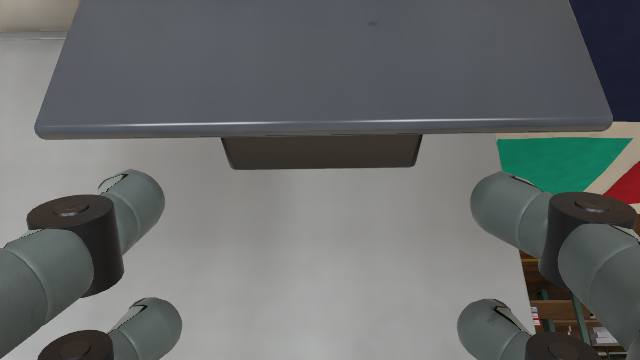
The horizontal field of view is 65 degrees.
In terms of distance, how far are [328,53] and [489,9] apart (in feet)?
0.177

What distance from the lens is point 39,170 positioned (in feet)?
1.543

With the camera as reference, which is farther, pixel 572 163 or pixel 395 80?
pixel 572 163

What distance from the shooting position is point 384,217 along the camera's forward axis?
0.439 m

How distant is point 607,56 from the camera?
0.595 metres

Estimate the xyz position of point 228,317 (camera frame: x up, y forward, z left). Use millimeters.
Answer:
(-108, 400, 72)

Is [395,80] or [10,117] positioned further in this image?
[10,117]

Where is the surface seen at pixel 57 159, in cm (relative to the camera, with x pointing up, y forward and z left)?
(1.9, 47.6, 24.6)

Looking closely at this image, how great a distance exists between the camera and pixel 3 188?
462 millimetres

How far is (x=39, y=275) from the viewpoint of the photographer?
3.42 inches

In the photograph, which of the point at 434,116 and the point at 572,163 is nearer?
the point at 434,116

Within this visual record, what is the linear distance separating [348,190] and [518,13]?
0.303 metres

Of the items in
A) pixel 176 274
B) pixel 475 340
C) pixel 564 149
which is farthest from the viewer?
pixel 564 149

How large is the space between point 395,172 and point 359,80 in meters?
0.321

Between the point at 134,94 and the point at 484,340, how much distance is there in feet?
0.380

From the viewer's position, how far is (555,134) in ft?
2.423

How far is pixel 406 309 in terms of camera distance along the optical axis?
400 millimetres

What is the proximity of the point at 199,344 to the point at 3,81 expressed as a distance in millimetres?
353

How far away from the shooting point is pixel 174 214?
0.445 metres

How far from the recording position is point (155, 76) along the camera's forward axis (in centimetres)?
14.8

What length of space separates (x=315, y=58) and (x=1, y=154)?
0.446 metres

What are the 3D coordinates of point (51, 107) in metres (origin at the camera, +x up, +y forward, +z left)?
(0.020, 0.143, 0.076)

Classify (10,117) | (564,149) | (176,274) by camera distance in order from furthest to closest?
(564,149) → (10,117) → (176,274)
